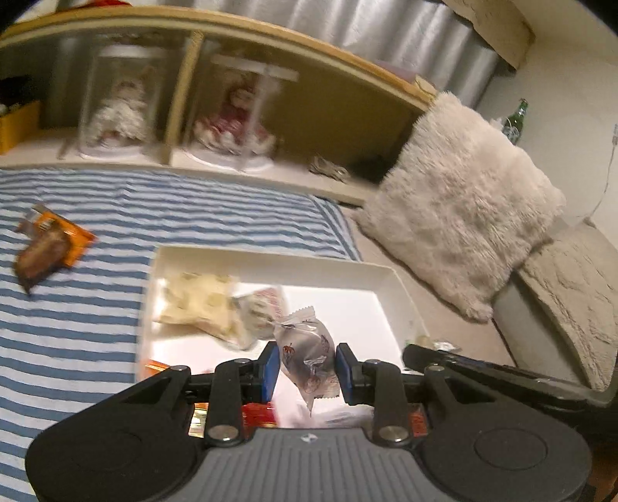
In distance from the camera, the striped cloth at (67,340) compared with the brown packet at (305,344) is farther.
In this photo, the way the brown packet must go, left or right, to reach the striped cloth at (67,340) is left.
